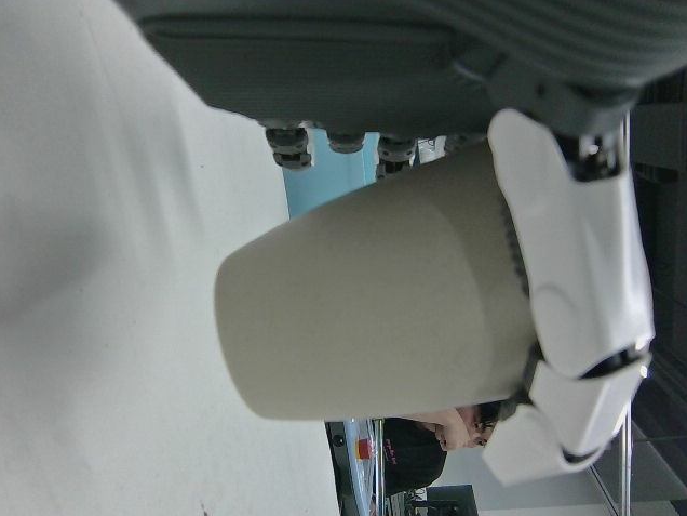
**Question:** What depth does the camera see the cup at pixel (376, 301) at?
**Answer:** Approximately 10.9 centimetres.

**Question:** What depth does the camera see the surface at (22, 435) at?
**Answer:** Approximately 15.7 centimetres.

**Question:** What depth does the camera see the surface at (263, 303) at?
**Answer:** Approximately 12.3 centimetres.

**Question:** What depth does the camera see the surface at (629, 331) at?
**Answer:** Approximately 8.0 centimetres.

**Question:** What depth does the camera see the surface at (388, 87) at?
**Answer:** Approximately 8.5 centimetres.

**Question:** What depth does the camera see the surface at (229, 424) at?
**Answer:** Approximately 31.9 centimetres.

